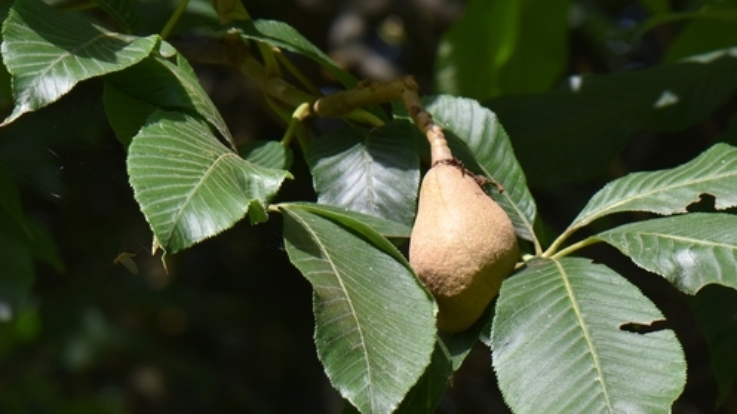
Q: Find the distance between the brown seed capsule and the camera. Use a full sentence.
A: The distance between the camera and the brown seed capsule comes out to 52.0 cm.
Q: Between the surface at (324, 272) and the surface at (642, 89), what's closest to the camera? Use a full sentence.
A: Comparing how far the surface at (324, 272) and the surface at (642, 89) are from the camera, the nearer is the surface at (324, 272).
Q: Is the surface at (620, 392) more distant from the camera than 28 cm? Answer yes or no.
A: yes
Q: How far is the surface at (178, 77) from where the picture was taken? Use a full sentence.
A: The surface at (178, 77) has a depth from the camera of 54.0 cm.
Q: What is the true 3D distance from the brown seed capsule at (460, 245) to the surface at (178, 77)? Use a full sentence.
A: The 3D distance between the brown seed capsule at (460, 245) and the surface at (178, 77) comes to 11.0 cm.
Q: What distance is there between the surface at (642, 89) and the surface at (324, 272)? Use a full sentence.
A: The actual distance between the surface at (642, 89) and the surface at (324, 272) is close to 27.0 cm.
